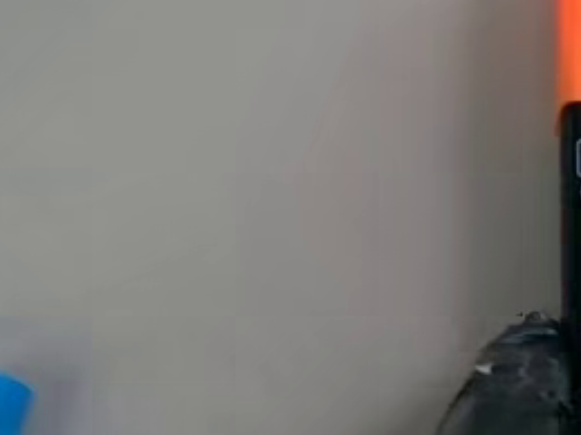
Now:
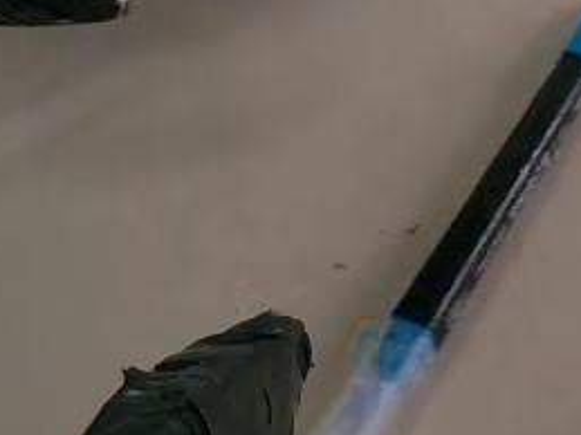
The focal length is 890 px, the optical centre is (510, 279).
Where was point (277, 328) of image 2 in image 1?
on the gripper
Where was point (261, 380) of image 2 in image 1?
on the gripper
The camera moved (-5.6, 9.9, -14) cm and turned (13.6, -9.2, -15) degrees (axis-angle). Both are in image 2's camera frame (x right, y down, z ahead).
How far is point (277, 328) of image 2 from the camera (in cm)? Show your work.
Match in image 1: it moves with the camera, so can't triangulate
Depth by eye ~ 10.0 cm
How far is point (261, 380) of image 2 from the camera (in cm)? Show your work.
Match in image 1: it moves with the camera, so can't triangulate
Depth by eye ~ 9.0 cm
